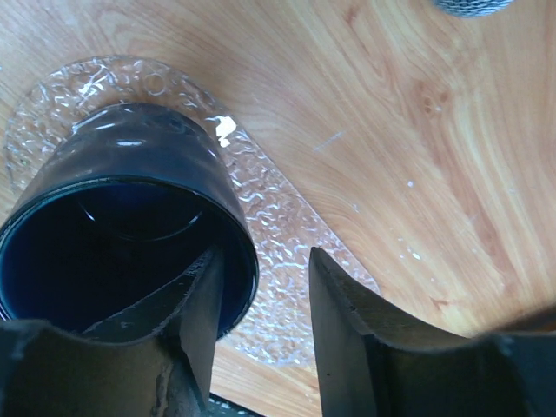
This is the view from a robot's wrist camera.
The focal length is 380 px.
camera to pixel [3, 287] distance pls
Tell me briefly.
The camera is 5 in from pixel [3, 287].

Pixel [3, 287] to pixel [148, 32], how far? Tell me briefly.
It's about 5 in.

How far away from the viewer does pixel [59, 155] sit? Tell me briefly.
I'd say 5 in.

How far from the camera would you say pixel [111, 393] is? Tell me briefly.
About 2 in from the camera.

